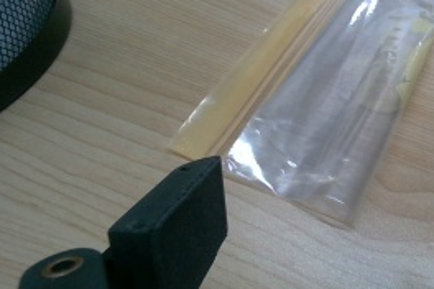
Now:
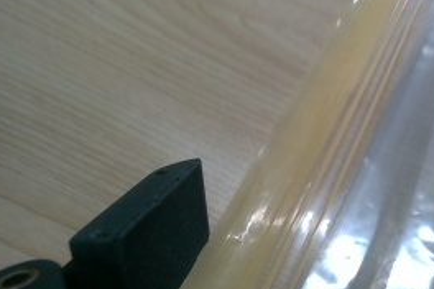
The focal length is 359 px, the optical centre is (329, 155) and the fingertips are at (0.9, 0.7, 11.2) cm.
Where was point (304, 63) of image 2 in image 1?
[279, 10]
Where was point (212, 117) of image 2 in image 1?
[220, 37]
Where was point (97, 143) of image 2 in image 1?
[153, 50]
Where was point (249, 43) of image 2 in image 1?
[245, 0]
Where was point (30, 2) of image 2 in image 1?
out of view
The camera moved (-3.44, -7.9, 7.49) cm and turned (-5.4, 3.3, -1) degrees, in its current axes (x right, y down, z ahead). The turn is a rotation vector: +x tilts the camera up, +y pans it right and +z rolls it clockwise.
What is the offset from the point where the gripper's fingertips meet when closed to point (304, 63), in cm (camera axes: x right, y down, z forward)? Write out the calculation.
In image 1: (279, 10)
Lens distortion: small
With the camera's turn undone = (279, 10) rotated by (5.4, -3.3, 1) degrees = (258, -34)
Parallax in y = -34 − 63 = -97 px
Pixels from centre = -34 − 155 = -189 px
Depth = (focal length × move down − pixels from centre × move ahead) / parallax = (359 × (-7.9) − (-189) × 7.49) / (-97) = (-2836.1 − (-1415.61)) / (-97) = -1420.49 / (-97) = 14.6 cm
Right of the camera = (x − centre x) × depth / focal length = (304 − 329) × 14.6 / 359 = -1.0 cm
Down from the camera = (y − centre y) × depth / focal length = (63 − 155) × 14.6 / 359 = -3.7 cm
Offset = (right, down, depth) − fingertips = (-1.0, -3.7, 14.6) − (0.9, 0.7, 11.2) = (-1.9, -4.4, 3.4) cm
If I closed now, would that point be between the fingertips? no
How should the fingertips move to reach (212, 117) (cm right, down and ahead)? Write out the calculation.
In image 1: (220, 37)
Lens distortion: small
With the camera's turn undone = (220, 37) rotated by (5.4, -3.3, 1) degrees = (195, -7)
Parallax in y = -7 − 117 = -124 px
Pixels from centre = -7 − 155 = -162 px
Depth = (focal length × move down − pixels from centre × move ahead) / parallax = (359 × (-7.9) − (-162) × 7.49) / (-124) = (-2836.1 − (-1213.38)) / (-124) = -1622.72 / (-124) = 13.1 cm
Right of the camera = (x − centre x) × depth / focal length = (212 − 329) × 13.1 / 359 = -4.3 cm
Down from the camera = (y − centre y) × depth / focal length = (117 − 155) × 13.1 / 359 = -1.4 cm
Offset = (right, down, depth) − fingertips = (-4.3, -1.4, 13.1) − (0.9, 0.7, 11.2) = (-5.2, -2.1, 1.9) cm
If I closed now, would that point be between the fingertips? no
